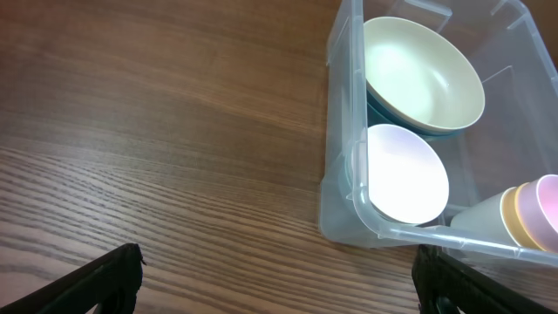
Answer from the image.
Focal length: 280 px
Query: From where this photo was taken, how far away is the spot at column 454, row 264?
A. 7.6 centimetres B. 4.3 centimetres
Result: A
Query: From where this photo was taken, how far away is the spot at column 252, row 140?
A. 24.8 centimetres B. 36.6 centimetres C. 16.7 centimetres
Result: B
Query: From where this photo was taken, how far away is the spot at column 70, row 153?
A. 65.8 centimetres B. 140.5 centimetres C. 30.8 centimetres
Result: C
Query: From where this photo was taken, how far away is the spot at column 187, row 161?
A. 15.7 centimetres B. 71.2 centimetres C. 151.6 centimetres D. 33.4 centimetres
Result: D
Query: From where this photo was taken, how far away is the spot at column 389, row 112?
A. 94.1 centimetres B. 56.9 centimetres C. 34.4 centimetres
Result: C
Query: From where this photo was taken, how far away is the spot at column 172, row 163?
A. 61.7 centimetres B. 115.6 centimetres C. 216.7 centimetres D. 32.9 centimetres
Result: D
